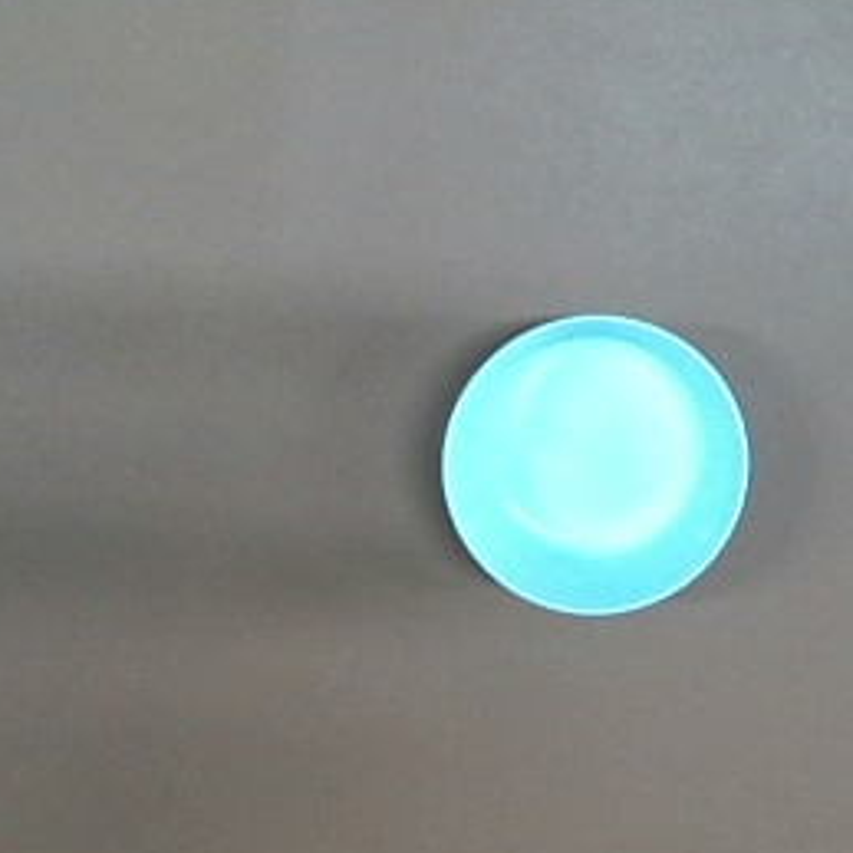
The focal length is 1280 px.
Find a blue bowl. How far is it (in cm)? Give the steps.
Location: (594, 449)
Edge pixels: (460, 533), (734, 396)
Apparent size = √((734 - 460)² + (533 - 396)²) = 306 px
True size ≈ 12.3 cm
Distance = focal length × true size / apparent size = 1280 × 12.3 / 306 = 51.5 cm
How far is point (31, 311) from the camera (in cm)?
53.7
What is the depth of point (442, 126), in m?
0.510
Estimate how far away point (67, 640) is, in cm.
57.4
